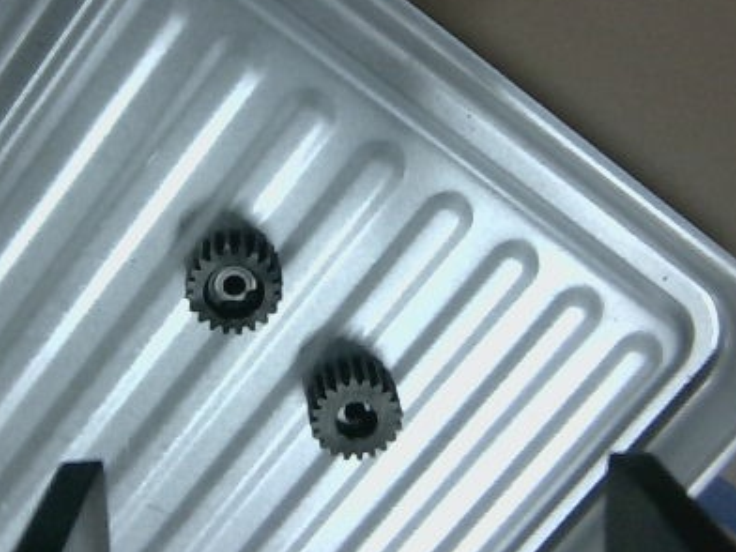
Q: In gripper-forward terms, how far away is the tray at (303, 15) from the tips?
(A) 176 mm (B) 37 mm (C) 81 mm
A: B
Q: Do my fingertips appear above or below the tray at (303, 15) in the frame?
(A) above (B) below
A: B
